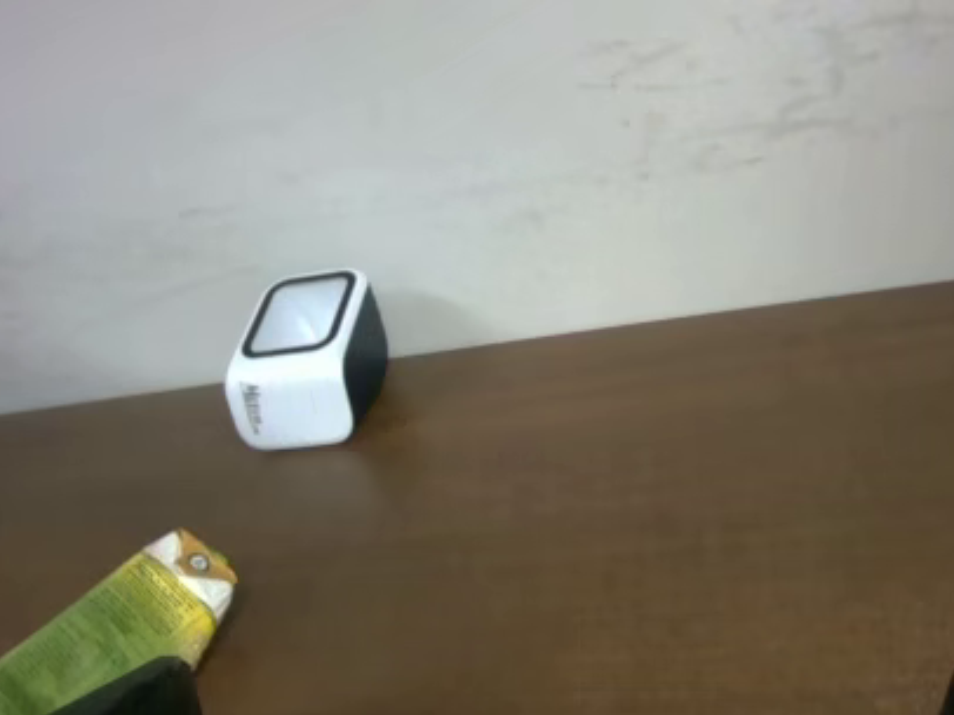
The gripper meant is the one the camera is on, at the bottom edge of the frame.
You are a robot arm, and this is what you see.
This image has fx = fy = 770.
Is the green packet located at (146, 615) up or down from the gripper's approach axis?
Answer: Down
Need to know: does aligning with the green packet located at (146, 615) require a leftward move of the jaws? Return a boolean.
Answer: True
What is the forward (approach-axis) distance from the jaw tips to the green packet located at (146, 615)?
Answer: Approx. 204 millimetres
